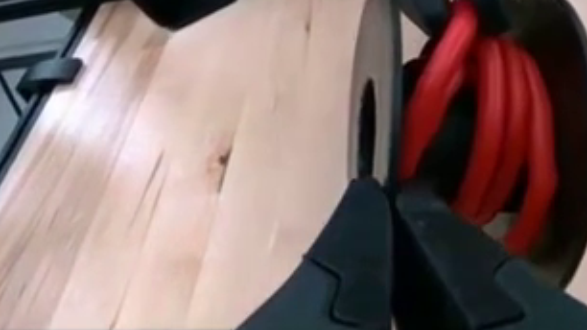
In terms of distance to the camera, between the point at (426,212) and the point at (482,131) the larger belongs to the point at (482,131).
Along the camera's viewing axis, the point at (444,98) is 12 centimeters out.
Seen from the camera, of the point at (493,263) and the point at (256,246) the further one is the point at (256,246).
